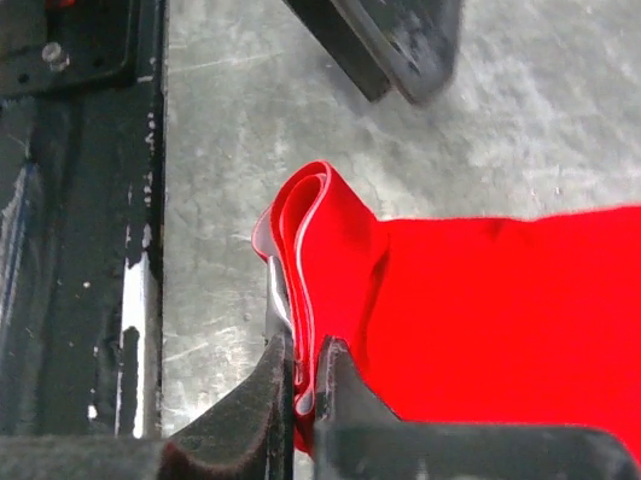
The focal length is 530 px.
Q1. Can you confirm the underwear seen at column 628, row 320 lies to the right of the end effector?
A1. Yes

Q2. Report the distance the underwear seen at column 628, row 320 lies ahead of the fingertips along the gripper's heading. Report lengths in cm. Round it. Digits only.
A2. 1

